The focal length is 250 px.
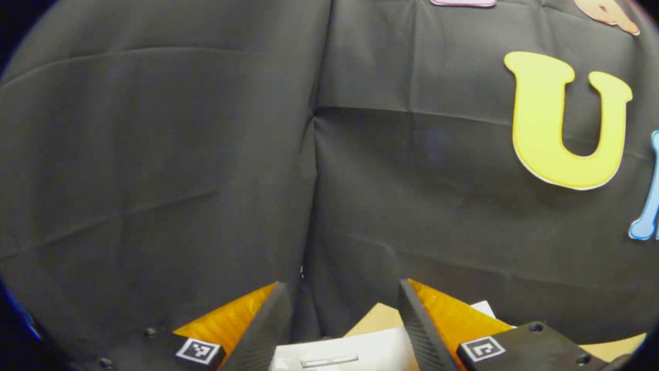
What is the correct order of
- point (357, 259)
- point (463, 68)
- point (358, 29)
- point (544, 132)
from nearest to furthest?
1. point (544, 132)
2. point (463, 68)
3. point (358, 29)
4. point (357, 259)

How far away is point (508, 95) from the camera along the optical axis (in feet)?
1.33

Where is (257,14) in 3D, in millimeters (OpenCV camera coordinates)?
(-191, -493, 461)

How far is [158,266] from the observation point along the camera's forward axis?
483mm

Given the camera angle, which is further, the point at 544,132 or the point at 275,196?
the point at 275,196

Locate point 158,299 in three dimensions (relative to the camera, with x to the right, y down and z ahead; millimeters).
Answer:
(-480, 359, 488)

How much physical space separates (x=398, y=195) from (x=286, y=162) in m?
0.32

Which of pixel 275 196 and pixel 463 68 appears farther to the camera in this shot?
pixel 275 196

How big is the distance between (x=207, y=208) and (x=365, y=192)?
415mm

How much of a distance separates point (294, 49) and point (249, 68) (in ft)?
0.48

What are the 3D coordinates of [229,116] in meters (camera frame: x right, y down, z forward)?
(-0.236, -0.182, 0.524)

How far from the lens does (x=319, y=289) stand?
0.87 metres

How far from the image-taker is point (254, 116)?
0.56m

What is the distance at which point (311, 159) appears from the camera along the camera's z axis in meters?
0.70

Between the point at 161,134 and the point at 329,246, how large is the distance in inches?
24.18

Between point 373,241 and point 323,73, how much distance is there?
571mm

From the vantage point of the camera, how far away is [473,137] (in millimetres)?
480

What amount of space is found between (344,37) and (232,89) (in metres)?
0.37

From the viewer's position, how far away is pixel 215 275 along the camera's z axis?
601mm

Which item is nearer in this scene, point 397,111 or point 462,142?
point 462,142

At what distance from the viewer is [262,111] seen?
1.873ft

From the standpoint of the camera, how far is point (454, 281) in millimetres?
561

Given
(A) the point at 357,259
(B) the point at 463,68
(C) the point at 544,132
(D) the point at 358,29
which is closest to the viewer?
(C) the point at 544,132
